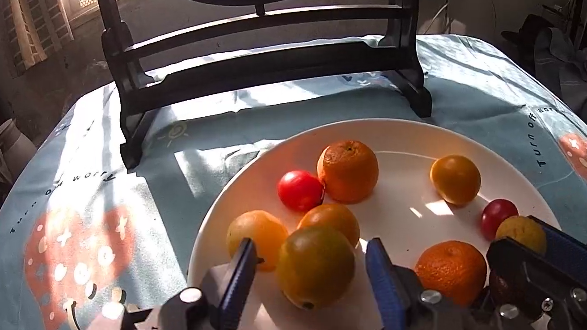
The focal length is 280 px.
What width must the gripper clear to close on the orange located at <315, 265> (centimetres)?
3.6 centimetres
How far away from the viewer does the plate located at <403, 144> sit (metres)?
0.227 metres
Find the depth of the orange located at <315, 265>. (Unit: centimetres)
11.6 centimetres
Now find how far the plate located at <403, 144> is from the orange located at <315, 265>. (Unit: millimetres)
151 millimetres
